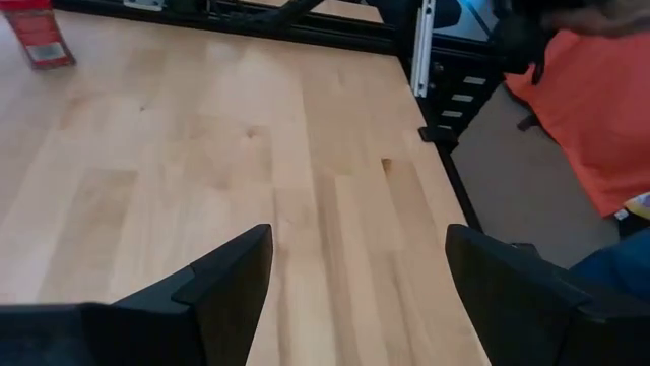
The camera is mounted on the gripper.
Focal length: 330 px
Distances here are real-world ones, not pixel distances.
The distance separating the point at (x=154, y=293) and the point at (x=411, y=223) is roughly 0.35 metres.
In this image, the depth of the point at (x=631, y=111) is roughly 1.55 metres.
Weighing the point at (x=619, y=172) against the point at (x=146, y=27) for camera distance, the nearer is the point at (x=146, y=27).
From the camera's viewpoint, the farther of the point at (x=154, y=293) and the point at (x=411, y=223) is the point at (x=411, y=223).
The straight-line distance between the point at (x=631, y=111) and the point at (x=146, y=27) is 2.03 metres.
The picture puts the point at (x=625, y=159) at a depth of 1.60 metres.
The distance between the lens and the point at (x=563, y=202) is 1.66 metres.
